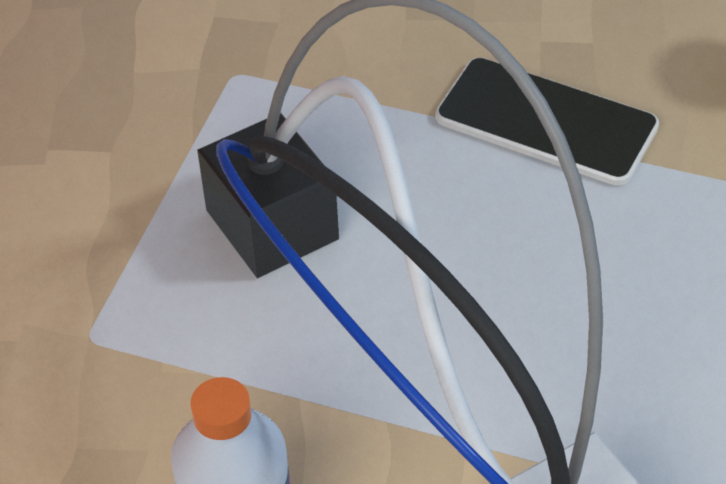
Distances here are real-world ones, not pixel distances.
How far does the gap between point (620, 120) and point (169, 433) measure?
39.2 cm

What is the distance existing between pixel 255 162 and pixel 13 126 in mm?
222

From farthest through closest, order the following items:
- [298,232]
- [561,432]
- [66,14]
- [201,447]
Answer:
[66,14], [298,232], [561,432], [201,447]

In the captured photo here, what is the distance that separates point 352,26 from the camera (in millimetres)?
1259

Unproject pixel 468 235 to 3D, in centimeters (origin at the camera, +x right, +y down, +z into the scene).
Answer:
(7.1, -0.4, 112.1)

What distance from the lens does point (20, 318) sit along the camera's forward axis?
1.086 meters

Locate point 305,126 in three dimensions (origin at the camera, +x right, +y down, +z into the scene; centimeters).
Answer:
(-4.1, -8.2, 119.1)

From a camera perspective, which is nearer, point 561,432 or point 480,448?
point 480,448

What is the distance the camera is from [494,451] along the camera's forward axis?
101.0cm

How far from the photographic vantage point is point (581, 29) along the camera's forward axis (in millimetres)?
1249

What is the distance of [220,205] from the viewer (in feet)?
3.614

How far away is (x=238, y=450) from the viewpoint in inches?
33.64

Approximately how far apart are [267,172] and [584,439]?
310 mm

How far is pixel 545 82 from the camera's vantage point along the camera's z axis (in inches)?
47.32

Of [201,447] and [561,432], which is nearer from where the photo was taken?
[201,447]

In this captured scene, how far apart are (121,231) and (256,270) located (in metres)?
0.105

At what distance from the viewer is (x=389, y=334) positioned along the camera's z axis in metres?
1.069

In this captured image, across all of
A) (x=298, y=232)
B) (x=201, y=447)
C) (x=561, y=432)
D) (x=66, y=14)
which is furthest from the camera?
(x=66, y=14)

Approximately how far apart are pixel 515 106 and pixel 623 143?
0.270 ft

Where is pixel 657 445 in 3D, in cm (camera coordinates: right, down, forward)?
(17.8, 12.3, 100.9)

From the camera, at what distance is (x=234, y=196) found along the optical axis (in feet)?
3.494

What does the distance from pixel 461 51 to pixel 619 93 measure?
0.121m

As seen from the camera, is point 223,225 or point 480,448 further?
point 223,225
